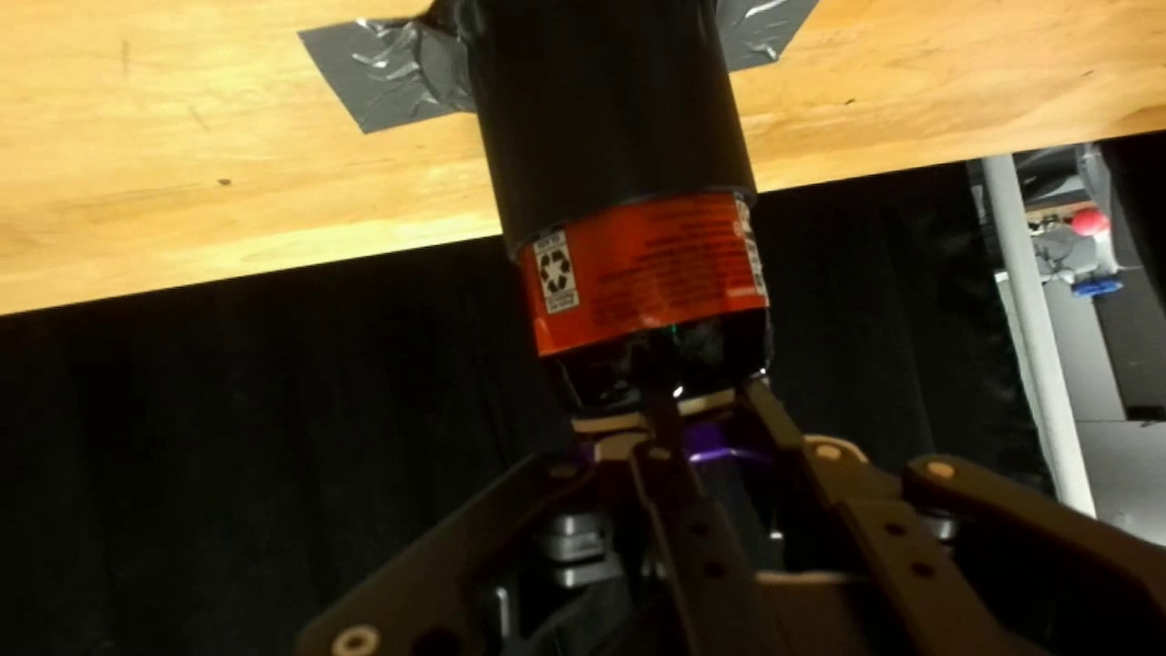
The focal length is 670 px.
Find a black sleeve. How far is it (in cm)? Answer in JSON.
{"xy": [610, 109], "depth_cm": 16.5}
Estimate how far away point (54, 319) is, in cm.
54.5
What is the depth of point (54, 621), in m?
0.527
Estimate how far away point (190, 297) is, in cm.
58.5
